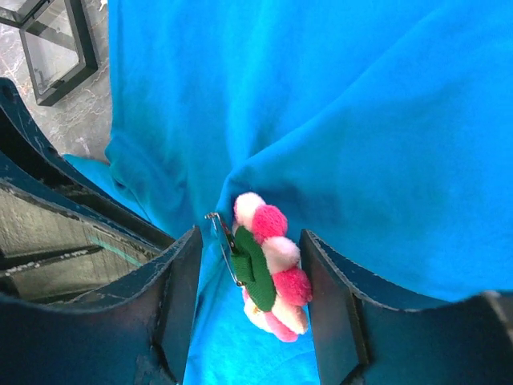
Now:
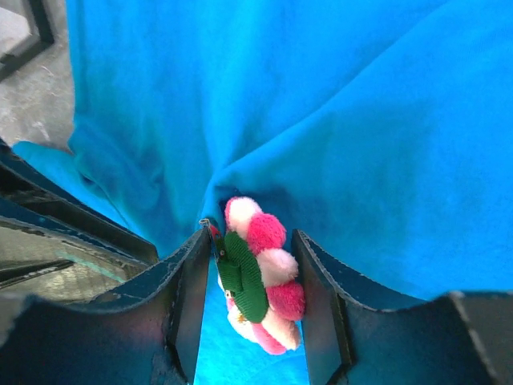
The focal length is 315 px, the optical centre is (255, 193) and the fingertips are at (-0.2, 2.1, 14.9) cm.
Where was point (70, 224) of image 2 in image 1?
[101, 213]
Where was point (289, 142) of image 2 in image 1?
[298, 140]
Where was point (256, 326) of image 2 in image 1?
[268, 314]
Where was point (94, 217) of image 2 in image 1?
[123, 210]
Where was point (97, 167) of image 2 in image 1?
[128, 172]
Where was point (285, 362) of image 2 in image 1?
[299, 359]
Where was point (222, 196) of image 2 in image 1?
[237, 193]
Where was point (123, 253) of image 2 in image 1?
[146, 241]
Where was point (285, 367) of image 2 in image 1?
[299, 364]
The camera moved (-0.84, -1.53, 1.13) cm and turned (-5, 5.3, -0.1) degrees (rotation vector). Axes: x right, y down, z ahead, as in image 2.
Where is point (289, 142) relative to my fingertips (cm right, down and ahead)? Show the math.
Match in image 1: (298, 140)
Lens distortion: small
Corrected for the turn = (298, 140) rotated by (5, -5.3, 0.1) degrees = (269, 112)
Parallax in y = 112 - 142 = -30 px
Pixels from centre = 112 - 193 = -81 px
Depth = (focal length * move down - pixels from centre * move ahead) / parallax = (315 * (-1.53) - (-81) * 1.13) / (-30) = (-481.95 - (-91.53)) / (-30) = -390.42 / (-30) = 13.0 cm
Right of the camera = (x - centre x) * depth / focal length = (289 - 255) * 13.0 / 315 = 1.4 cm
Down from the camera = (y - centre y) * depth / focal length = (142 - 193) * 13.0 / 315 = -2.1 cm
Offset = (right, down, depth) - fingertips = (1.4, -2.1, 13.0) - (-0.2, 2.1, 14.9) = (1.6, -4.2, -1.9) cm
If I closed now, would that point be between the fingertips? no
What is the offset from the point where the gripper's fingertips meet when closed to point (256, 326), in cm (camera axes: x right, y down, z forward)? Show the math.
Match in image 1: (268, 314)
Lens distortion: small
Corrected for the turn = (268, 314) rotated by (5, -5.3, 0.1) degrees = (239, 283)
Parallax in y = 283 - 326 = -43 px
Pixels from centre = 283 - 193 = 90 px
Depth = (focal length * move down - pixels from centre * move ahead) / parallax = (315 * (-1.53) - 90 * 1.13) / (-43) = (-481.95 - 101.7) / (-43) = -583.65 / (-43) = 13.6 cm
Right of the camera = (x - centre x) * depth / focal length = (256 - 255) * 13.6 / 315 = 0.0 cm
Down from the camera = (y - centre y) * depth / focal length = (326 - 193) * 13.6 / 315 = 5.7 cm
Offset = (right, down, depth) - fingertips = (0.0, 5.7, 13.6) - (-0.2, 2.1, 14.9) = (0.2, 3.6, -1.3) cm
If I closed now, would that point be between the fingertips? maybe
